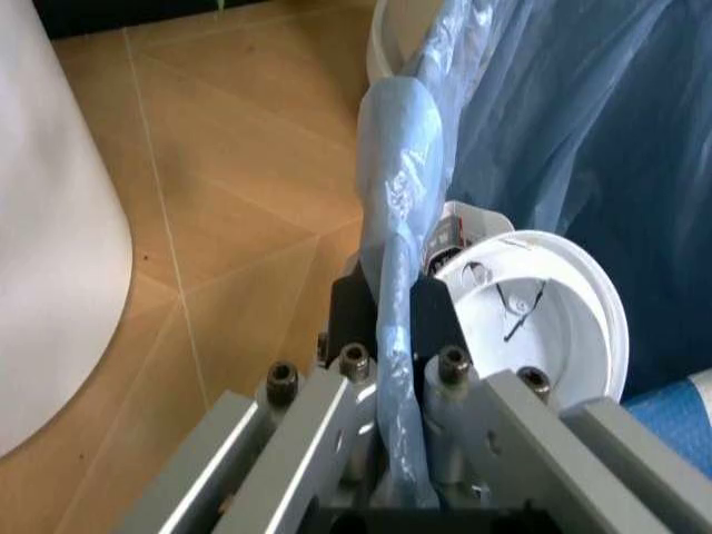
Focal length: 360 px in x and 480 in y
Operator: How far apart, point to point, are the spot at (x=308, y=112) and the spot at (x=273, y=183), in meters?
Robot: That's roughly 0.138 meters.
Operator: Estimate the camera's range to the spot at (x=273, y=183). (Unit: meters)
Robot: Its depth is about 0.590 meters.
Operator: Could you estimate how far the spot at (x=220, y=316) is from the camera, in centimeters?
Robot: 49.6 centimeters from the camera.
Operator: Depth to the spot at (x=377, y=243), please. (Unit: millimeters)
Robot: The camera is 114 millimeters from the spot at (x=377, y=243).
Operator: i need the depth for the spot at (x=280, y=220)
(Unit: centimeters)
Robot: 56.7 centimeters.
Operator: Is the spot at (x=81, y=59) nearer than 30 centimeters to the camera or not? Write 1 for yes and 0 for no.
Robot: 0
